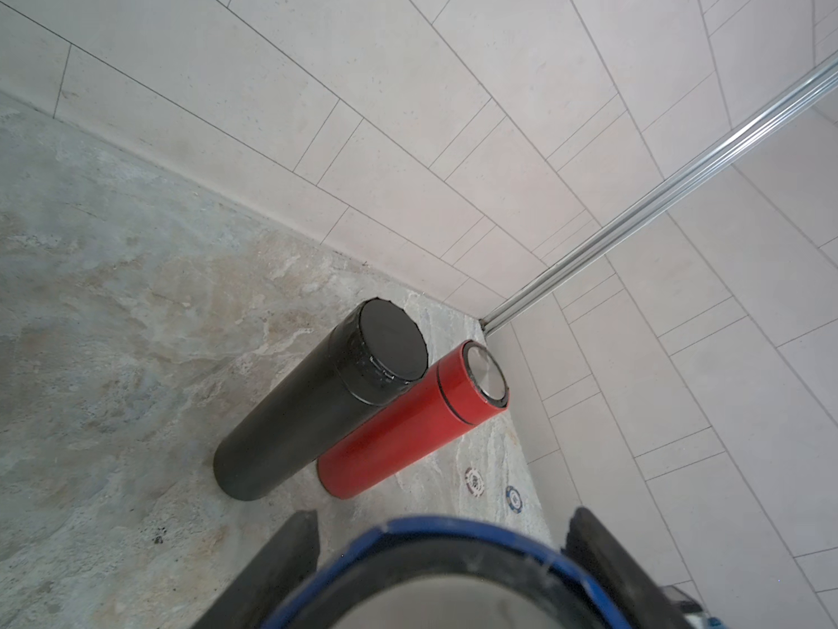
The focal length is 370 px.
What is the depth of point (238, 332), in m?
0.417
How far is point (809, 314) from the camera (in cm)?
53.3
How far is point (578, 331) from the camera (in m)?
0.765
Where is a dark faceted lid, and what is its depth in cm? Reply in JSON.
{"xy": [391, 334], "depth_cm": 24.8}
